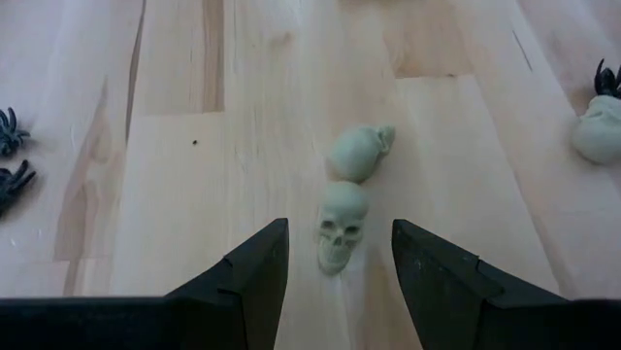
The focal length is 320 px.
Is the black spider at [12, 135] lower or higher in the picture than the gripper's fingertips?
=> Higher
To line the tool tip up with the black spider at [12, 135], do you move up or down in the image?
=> Up
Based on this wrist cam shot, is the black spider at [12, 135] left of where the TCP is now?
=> Yes
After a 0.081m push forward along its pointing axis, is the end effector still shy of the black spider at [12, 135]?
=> No
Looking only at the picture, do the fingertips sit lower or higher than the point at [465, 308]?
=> Higher
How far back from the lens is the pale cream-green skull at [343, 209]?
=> Roughly 0.12m
